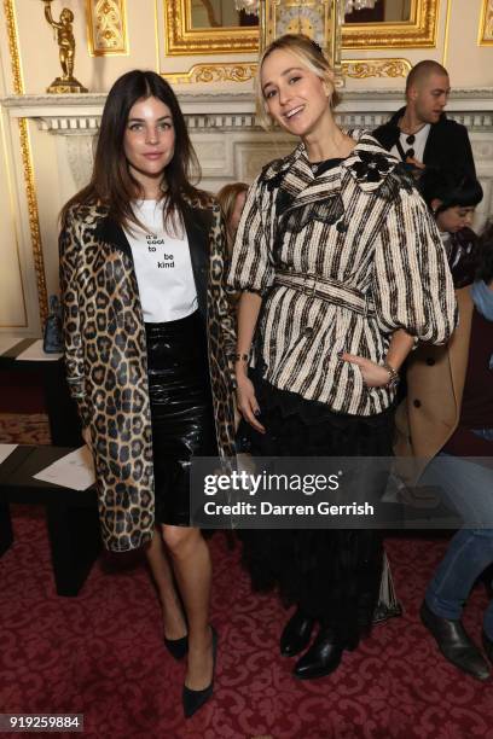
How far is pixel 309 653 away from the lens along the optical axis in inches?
85.0

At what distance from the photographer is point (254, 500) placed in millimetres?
2117

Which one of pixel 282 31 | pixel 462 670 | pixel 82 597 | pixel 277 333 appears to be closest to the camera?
pixel 277 333

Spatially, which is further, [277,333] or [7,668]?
[7,668]

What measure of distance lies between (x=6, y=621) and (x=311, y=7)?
3862mm

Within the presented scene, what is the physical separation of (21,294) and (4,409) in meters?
1.43

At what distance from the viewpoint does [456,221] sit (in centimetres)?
276

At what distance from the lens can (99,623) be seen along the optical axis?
7.88 feet

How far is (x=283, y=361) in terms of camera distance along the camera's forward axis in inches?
71.1

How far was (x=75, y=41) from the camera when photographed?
4.76m

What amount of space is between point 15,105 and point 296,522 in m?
4.06

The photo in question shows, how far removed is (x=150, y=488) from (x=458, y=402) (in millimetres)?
997

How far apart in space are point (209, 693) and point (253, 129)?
12.7ft

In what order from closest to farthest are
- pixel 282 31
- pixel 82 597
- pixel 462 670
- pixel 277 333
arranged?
pixel 277 333 → pixel 462 670 → pixel 82 597 → pixel 282 31

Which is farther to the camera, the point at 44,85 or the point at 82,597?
the point at 44,85

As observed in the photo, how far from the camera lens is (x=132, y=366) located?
1774 millimetres

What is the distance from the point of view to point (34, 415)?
4242 mm

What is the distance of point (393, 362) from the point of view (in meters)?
1.77

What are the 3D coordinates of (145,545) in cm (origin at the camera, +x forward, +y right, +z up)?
(214, -33, -58)

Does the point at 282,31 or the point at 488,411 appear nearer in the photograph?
the point at 488,411

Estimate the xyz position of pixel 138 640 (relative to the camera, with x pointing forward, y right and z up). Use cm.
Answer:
(232, -38, -96)

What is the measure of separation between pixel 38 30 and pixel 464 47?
3.04m

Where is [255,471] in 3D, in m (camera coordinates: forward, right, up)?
(2.07, 0.03, -0.32)
